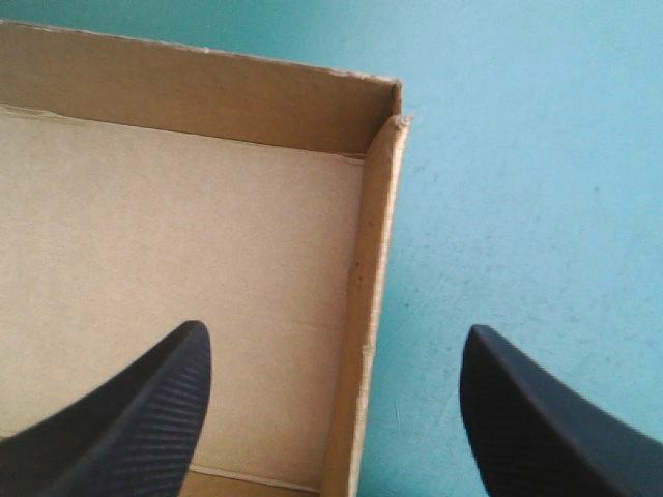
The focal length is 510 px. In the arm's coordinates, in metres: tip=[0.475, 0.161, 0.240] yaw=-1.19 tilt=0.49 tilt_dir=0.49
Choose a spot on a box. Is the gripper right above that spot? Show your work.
Box: pixel (182, 183)
Going straight down, the gripper lands at: (347, 322)
Offset right in the picture ~ -0.092 m
Offset up in the picture ~ 0.072 m
Picture right, in the arm's axes = (cos(yaw), sin(yaw)) = (cos(-1.19), sin(-1.19)) = (0.372, -0.928)
Picture up, in the arm's axes = (-sin(yaw), cos(yaw)) = (0.928, 0.372)
Move = offset right * picture right + offset up * picture up = -0.092 * (0.372, -0.928) + 0.072 * (0.928, 0.372) = (0.033, 0.112) m
Goal = tip + move = (0.475, 0.161) + (0.033, 0.112) = (0.508, 0.273) m
Length of the move = sqrt(0.033**2 + 0.112**2) = 0.117 m
Lined up (within 0.02 m)? 0.117 >= 0.02, so no
